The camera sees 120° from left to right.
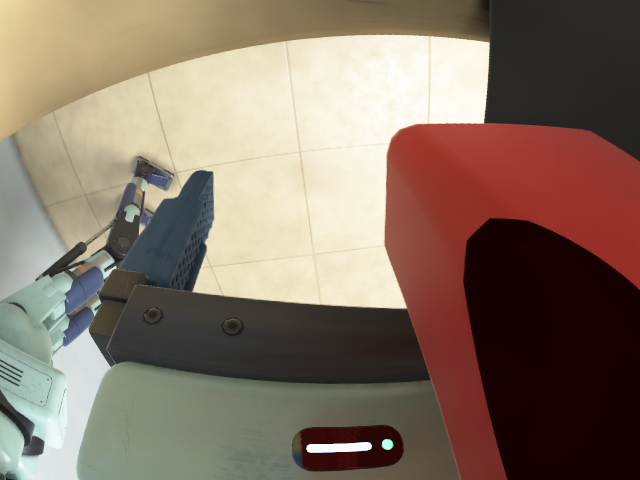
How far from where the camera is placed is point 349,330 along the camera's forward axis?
0.06 meters

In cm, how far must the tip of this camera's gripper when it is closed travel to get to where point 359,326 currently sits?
9.5

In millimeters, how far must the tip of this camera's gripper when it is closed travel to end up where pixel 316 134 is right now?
876

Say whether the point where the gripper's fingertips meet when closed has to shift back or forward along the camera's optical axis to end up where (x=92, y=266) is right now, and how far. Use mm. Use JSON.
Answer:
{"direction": "forward", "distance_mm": 419}

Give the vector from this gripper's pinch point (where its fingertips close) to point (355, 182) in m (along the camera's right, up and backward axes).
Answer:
(0.134, 0.190, -0.932)

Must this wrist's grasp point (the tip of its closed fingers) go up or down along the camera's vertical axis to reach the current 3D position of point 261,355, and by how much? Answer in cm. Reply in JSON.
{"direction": "down", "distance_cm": 3.9}

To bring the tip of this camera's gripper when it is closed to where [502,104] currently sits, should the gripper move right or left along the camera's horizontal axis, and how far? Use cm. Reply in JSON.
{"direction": "right", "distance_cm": 6.1}

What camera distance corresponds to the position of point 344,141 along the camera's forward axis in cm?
98.7

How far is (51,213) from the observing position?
1010mm

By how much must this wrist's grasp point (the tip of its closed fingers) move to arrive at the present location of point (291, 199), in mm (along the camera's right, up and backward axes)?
(-98, 130, -953)

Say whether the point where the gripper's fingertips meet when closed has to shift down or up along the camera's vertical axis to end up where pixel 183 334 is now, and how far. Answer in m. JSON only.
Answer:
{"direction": "down", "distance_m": 0.036}

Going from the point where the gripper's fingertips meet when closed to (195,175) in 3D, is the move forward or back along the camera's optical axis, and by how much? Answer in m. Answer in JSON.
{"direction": "back", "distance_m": 0.023}

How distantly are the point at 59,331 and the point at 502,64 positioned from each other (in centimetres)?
88.4

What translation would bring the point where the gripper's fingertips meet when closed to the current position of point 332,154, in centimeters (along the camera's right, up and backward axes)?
(4.8, 27.3, -86.0)

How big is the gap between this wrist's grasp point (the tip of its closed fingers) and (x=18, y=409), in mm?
527

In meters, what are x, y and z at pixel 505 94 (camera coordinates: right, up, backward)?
(0.055, 0.043, -0.072)

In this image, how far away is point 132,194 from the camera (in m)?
0.80

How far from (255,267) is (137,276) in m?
1.24

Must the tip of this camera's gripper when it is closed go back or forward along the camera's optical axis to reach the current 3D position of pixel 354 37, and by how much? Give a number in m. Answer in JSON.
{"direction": "forward", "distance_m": 0.625}

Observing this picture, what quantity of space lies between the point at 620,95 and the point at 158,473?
10.3 cm
